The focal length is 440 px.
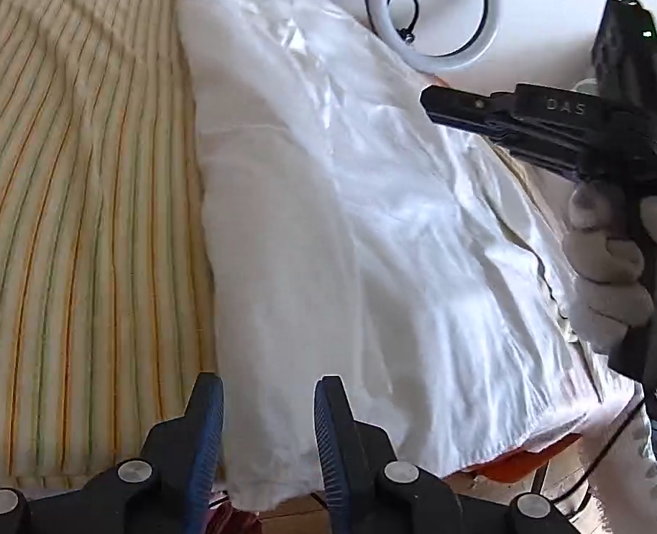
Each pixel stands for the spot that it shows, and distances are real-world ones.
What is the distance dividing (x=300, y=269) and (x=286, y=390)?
5.9 cm

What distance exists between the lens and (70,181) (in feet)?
0.529

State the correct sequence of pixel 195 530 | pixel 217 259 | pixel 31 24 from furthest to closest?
pixel 31 24, pixel 217 259, pixel 195 530

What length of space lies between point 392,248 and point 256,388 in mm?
155

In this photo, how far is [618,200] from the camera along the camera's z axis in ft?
0.668

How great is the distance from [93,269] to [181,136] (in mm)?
100

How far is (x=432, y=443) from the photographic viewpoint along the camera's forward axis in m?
0.211

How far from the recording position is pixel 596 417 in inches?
20.72

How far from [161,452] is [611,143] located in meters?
0.232

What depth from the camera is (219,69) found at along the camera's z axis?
25.1cm

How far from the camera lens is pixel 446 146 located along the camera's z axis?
1.387ft

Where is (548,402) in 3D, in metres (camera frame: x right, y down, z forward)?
(0.182, 0.107, 0.318)

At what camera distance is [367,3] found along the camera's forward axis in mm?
588

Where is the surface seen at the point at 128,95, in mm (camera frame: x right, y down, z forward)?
(-107, -96, 213)

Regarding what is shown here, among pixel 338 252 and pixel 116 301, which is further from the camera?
pixel 338 252

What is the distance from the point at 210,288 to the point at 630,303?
0.216 meters

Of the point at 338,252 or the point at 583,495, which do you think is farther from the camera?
the point at 583,495

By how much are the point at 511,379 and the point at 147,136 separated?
281mm

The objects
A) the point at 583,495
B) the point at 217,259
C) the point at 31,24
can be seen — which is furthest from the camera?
the point at 583,495

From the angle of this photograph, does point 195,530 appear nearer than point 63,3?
Yes

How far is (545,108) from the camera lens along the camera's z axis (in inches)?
7.97

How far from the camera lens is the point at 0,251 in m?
0.127

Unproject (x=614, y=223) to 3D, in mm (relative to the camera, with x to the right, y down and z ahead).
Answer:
(159, -24, 207)
